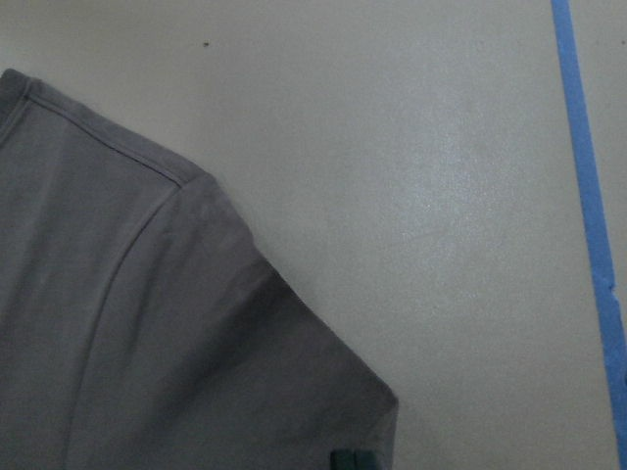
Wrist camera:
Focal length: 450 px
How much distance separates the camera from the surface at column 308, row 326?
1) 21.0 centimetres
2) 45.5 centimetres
1) 21.0 centimetres
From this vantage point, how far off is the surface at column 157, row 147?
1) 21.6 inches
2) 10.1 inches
2) 10.1 inches
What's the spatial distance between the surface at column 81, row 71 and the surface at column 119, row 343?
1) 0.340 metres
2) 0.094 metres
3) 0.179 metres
3) 0.179 metres
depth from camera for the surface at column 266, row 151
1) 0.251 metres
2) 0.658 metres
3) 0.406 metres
1) 0.251 metres
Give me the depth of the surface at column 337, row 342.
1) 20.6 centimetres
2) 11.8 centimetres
1) 20.6 centimetres
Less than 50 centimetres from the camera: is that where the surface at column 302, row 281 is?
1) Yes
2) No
1) Yes
